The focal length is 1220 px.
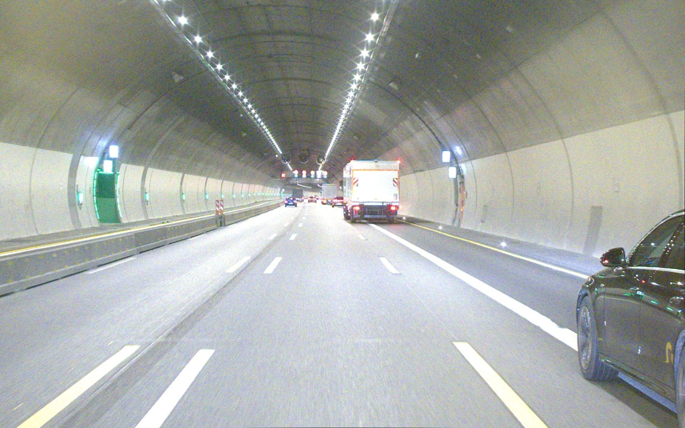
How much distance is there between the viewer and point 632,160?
2704 cm

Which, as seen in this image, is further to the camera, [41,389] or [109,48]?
[109,48]

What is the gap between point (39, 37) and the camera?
110ft

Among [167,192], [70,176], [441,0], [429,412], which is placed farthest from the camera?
[167,192]

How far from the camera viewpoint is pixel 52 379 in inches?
383

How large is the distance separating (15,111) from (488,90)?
15114 millimetres

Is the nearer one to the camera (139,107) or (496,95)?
(496,95)

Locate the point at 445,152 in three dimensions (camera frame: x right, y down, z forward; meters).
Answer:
(5.57, -3.03, 64.92)

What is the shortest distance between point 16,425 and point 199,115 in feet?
208

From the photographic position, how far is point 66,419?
804cm

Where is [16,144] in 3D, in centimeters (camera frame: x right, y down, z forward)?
(-1019, -203, 3843)

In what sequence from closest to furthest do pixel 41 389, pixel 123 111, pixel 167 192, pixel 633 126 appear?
pixel 41 389 → pixel 633 126 → pixel 123 111 → pixel 167 192

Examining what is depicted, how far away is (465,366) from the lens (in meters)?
11.0

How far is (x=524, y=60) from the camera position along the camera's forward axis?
105ft

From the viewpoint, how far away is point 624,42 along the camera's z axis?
23.2m

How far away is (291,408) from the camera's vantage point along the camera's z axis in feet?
28.4

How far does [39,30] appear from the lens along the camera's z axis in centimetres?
3282

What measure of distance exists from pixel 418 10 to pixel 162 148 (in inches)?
1363

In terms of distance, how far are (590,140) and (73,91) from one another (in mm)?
18782

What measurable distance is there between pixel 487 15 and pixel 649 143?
286 inches

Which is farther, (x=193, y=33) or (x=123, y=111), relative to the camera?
(x=123, y=111)

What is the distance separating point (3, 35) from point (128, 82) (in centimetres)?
1660

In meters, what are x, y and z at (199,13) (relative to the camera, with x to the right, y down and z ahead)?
(-4.76, -6.63, 41.56)
